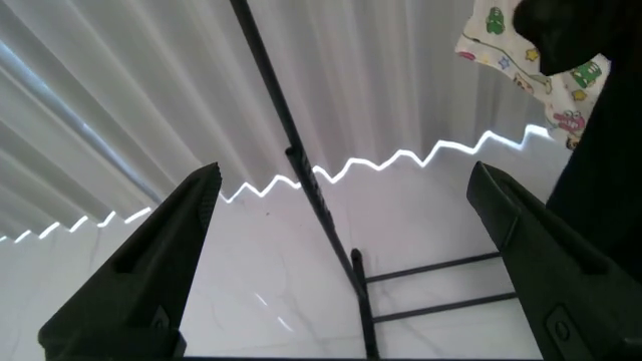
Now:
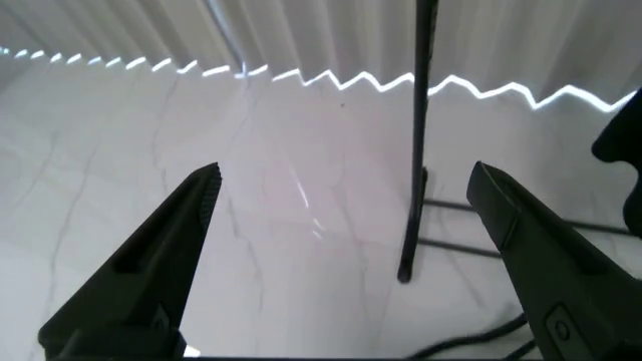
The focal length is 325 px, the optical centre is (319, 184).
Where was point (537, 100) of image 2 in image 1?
[422, 159]
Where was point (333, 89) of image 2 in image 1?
[254, 199]
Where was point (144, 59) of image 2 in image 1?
[59, 224]
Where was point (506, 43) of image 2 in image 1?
[380, 126]
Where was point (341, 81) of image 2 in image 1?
[259, 189]
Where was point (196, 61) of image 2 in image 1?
[114, 212]
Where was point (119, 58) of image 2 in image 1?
[29, 231]
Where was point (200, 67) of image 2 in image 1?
[120, 216]
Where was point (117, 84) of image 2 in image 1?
[31, 259]
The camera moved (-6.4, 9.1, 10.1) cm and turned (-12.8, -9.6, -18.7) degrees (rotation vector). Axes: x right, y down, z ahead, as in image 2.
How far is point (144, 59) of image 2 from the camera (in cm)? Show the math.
In image 1: (59, 224)
Lens distortion: small
Without the rotation = (59, 224) rotated by (12.8, 9.6, 18.7) degrees = (145, 82)
Disparity in y = 82 − 59 = 23 px
Pixels from centre = 82 − 184 = -102 px
Depth = (focal length × move down − pixels from centre × move ahead) / disparity = (325 × 9.1 − (-102) × 10.1) / 23 = (2957.5 − (-1030.2)) / 23 = 3987.7 / 23 = 173.4 cm
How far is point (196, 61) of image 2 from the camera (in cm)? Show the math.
In image 1: (114, 212)
Lens distortion: small
Without the rotation = (114, 212) rotated by (12.8, 9.6, 18.7) degrees = (192, 86)
Disparity in y = 86 − 61 = 25 px
Pixels from centre = 86 − 184 = -98 px
Depth = (focal length × move down − pixels from centre × move ahead) / disparity = (325 × 9.1 − (-98) × 10.1) / 25 = (2957.5 − (-989.8)) / 25 = 3947.3 / 25 = 157.9 cm
